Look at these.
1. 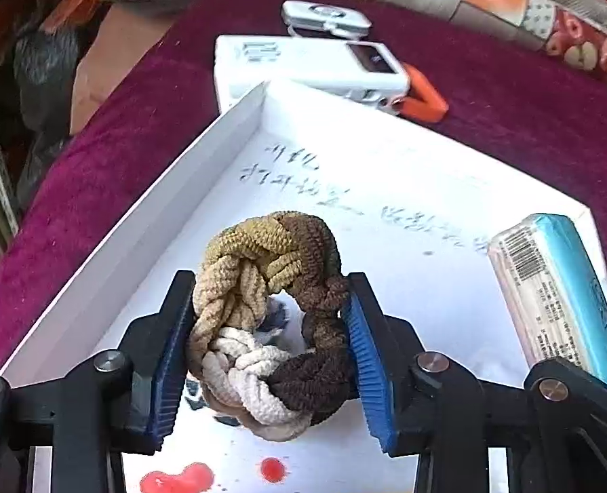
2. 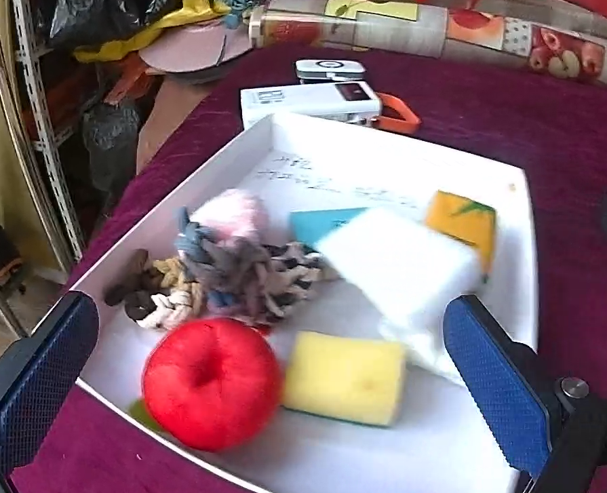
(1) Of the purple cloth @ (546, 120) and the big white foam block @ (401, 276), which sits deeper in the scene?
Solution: purple cloth
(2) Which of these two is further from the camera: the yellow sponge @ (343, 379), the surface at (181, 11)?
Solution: surface at (181, 11)
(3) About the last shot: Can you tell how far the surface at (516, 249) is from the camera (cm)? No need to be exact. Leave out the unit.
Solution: 28
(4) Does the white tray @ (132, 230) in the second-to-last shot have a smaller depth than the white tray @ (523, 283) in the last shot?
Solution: yes
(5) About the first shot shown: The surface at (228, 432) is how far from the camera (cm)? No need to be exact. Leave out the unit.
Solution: 16
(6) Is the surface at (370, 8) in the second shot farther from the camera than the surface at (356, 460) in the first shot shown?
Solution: yes
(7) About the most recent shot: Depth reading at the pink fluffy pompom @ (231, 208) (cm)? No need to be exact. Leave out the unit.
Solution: 24
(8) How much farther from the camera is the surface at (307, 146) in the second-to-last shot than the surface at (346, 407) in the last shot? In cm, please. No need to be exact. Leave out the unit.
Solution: 8
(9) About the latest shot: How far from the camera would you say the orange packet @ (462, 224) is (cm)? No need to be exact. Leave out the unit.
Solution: 26
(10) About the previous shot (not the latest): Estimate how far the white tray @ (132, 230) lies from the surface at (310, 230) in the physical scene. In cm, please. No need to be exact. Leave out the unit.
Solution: 10
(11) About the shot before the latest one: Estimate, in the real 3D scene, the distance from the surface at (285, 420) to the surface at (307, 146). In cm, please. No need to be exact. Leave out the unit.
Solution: 21
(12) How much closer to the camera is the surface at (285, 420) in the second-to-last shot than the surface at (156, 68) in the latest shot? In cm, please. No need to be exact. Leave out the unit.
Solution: 73
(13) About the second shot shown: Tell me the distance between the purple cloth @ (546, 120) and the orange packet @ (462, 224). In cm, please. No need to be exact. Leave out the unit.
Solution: 36
